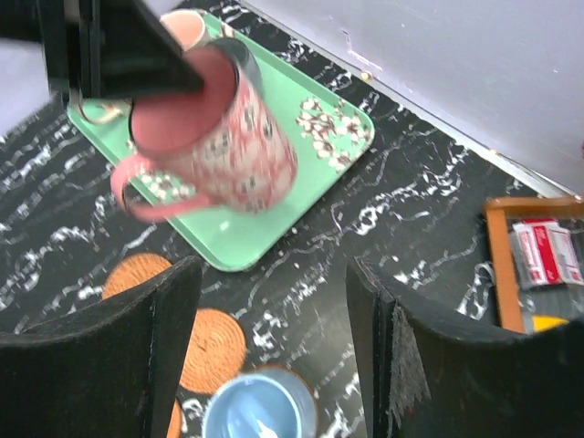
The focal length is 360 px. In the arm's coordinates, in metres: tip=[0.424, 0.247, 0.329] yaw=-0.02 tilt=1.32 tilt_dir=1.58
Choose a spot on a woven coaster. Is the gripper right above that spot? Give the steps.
Woven coaster: at (215, 353)
Spot straight below the gripper: (314, 345)
Offset right in the image ~ -0.119 m
Offset up in the image ~ -0.007 m
Image right, in the arm's axes = (cos(yaw), sin(yaw)) = (cos(-0.02), sin(-0.02)) = (1.000, -0.020)
Image up, in the arm's axes = (-sin(yaw), cos(yaw)) = (0.020, 1.000)
Move = offset right * image right + offset up * image up = -0.119 * (1.000, -0.020) + (-0.007) * (0.020, 1.000) = (-0.119, -0.005) m
Goal = tip + move = (0.424, 0.247) + (-0.119, -0.005) = (0.305, 0.242) m
Distance to move = sqrt((-0.119)**2 + (-0.005)**2) = 0.119 m
Lined up (within 0.02 m)? 0.119 >= 0.02, so no
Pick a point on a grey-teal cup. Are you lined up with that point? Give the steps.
Grey-teal cup: at (266, 403)
Spot straight below the gripper: (314, 345)
Offset right in the image ~ -0.053 m
Offset up in the image ~ -0.062 m
Image right, in the arm's axes = (cos(yaw), sin(yaw)) = (cos(-0.02), sin(-0.02)) = (1.000, -0.020)
Image up, in the arm's axes = (-sin(yaw), cos(yaw)) = (0.020, 1.000)
Move = offset right * image right + offset up * image up = -0.053 * (1.000, -0.020) + (-0.062) * (0.020, 1.000) = (-0.054, -0.061) m
Goal = tip + move = (0.424, 0.247) + (-0.054, -0.061) = (0.370, 0.186) m
Distance to move = sqrt((-0.054)**2 + (-0.061)**2) = 0.081 m
Lined up (within 0.02 m)? 0.081 >= 0.02, so no
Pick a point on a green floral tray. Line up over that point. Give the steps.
Green floral tray: at (329, 131)
Spot straight below the gripper: (314, 345)
Offset right in the image ~ 0.036 m
Offset up in the image ~ 0.300 m
Image right, in the arm's axes = (cos(yaw), sin(yaw)) = (cos(-0.02), sin(-0.02)) = (1.000, -0.020)
Image up, in the arm's axes = (-sin(yaw), cos(yaw)) = (0.020, 1.000)
Move = offset right * image right + offset up * image up = 0.036 * (1.000, -0.020) + 0.300 * (0.020, 1.000) = (0.042, 0.299) m
Goal = tip + move = (0.424, 0.247) + (0.042, 0.299) = (0.466, 0.546) m
Distance to move = sqrt(0.042**2 + 0.299**2) = 0.302 m
Already lined up (within 0.02 m)? 0.302 >= 0.02, so no
